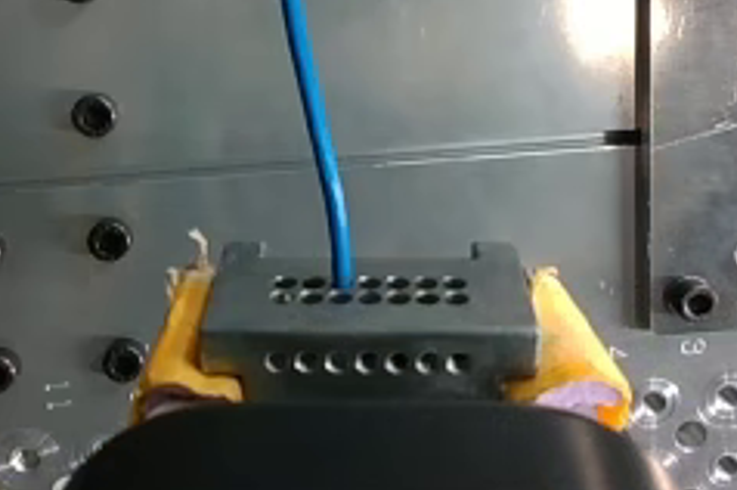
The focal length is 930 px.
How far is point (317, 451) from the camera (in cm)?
7.4
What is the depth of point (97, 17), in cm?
21.2
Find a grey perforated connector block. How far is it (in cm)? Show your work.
Position in the image: (425, 333)
Edges: (205, 320), (534, 320)
Size in pixels = 534 - 205 = 329 px
Actual size: about 3.8 cm
Distance from the camera = focal length * actual size / size in pixels = 930 * 3.8 / 329 = 10.7 cm
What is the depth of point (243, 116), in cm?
21.9
